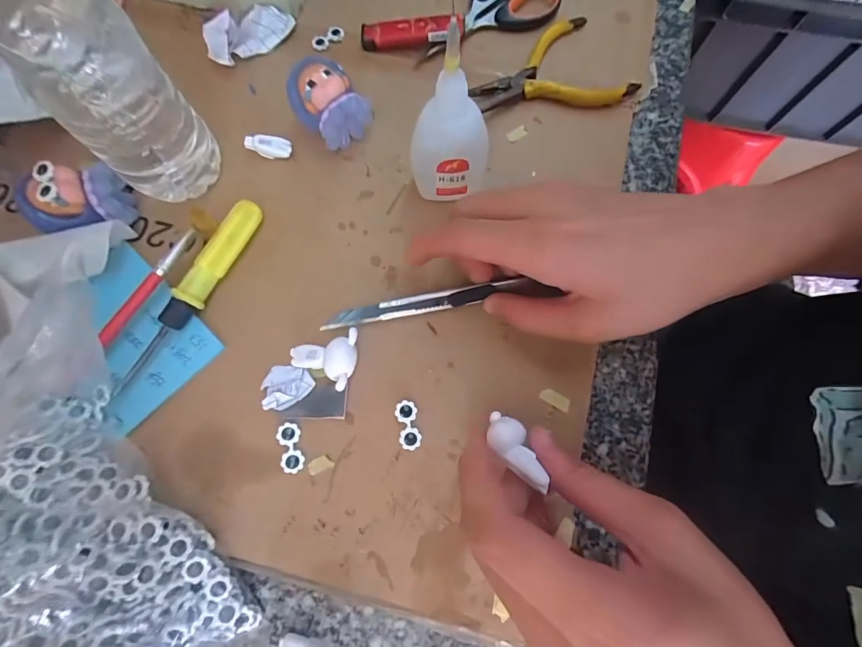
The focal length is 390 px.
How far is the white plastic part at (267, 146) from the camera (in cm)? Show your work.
Endpoints: (243, 142), (292, 151)
Physical size ≈ 3.3 cm
Size in pixels = √((292 - 243)² + (151 - 142)²) = 50 px
Distance = focal length × physical size / size in pixels = 390 × 3.3 / 50 = 25.7 cm
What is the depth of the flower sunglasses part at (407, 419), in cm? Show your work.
Endpoints: (404, 399), (412, 451)
Physical size ≈ 2.9 cm
Size in pixels = √((412 - 404)² + (451 - 399)²) = 53 px
Distance = focal length × physical size / size in pixels = 390 × 2.9 / 53 = 21.3 cm
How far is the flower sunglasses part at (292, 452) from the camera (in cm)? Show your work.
Endpoints: (286, 421), (294, 474)
Physical size ≈ 2.9 cm
Size in pixels = √((294 - 286)² + (474 - 421)²) = 54 px
Distance = focal length × physical size / size in pixels = 390 × 2.9 / 54 = 20.9 cm
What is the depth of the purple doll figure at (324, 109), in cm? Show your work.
Endpoints: (299, 61), (360, 139)
Physical size ≈ 6.5 cm
Size in pixels = √((360 - 299)² + (139 - 61)²) = 99 px
Distance = focal length × physical size / size in pixels = 390 × 6.5 / 99 = 25.6 cm
